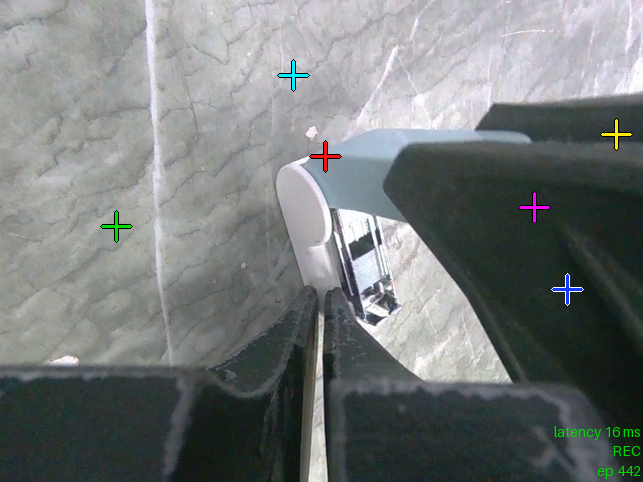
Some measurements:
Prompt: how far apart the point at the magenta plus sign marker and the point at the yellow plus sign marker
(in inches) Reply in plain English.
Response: Looks like 1.1 inches.

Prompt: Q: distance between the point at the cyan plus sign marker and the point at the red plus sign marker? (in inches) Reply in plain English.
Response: Looks like 1.4 inches.

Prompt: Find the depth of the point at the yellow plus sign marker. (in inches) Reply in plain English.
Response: 3.0 inches or so.

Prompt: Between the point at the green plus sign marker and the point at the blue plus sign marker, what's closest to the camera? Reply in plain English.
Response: The point at the blue plus sign marker sits closer.

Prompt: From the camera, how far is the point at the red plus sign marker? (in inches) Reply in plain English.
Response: It's 4.5 inches away.

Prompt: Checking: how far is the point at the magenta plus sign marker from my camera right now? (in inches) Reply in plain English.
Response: The point at the magenta plus sign marker sits about 2.5 inches away.

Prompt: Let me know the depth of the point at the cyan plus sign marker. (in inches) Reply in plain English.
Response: It's roughly 5.3 inches from the lens.

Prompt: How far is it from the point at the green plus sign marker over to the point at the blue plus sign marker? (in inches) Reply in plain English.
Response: About 4.1 inches.

